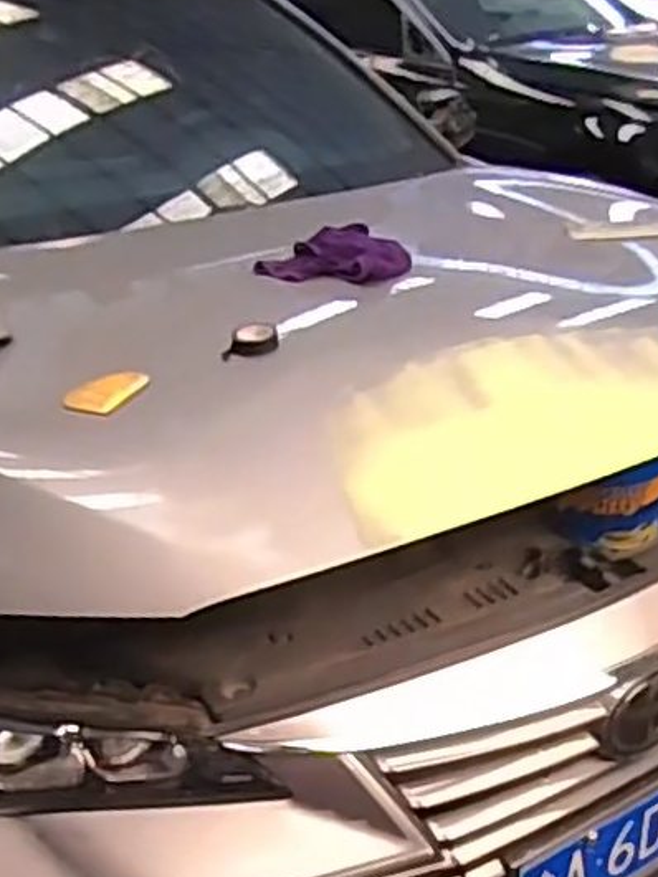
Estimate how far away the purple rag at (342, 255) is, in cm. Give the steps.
Edges: (255, 263), (412, 262)
Actual size ≈ 23.1 cm
Size in the image = √((412 − 255)² + (263 − 262)²) = 157 px
Focal length ≈ 1010 px
Depth = focal length × actual size ÷ size in the image = 1010 × 23.1 ÷ 157 = 148.6 cm
